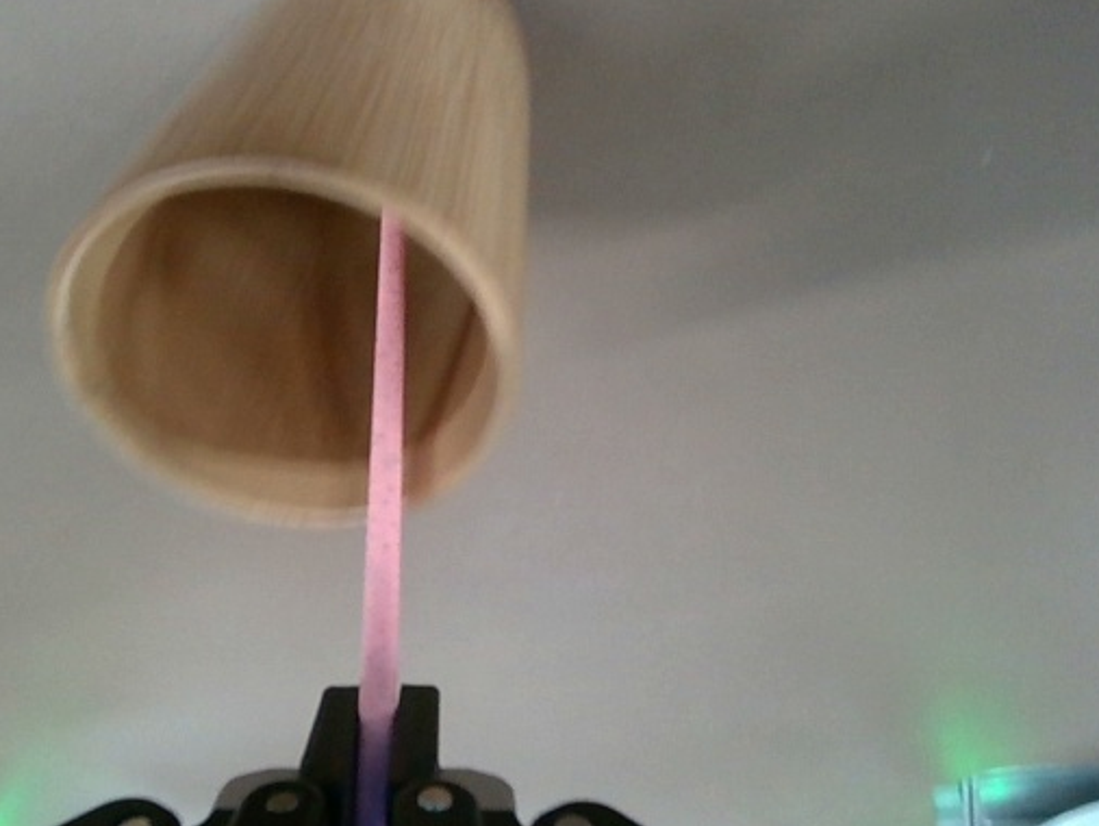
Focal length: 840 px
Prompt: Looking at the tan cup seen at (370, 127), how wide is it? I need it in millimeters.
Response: 80 mm

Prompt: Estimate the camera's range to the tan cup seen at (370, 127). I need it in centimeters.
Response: 14.6 cm

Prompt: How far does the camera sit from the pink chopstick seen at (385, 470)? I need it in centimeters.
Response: 16.3 cm

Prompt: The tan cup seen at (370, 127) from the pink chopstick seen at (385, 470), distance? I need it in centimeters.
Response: 6.3 cm

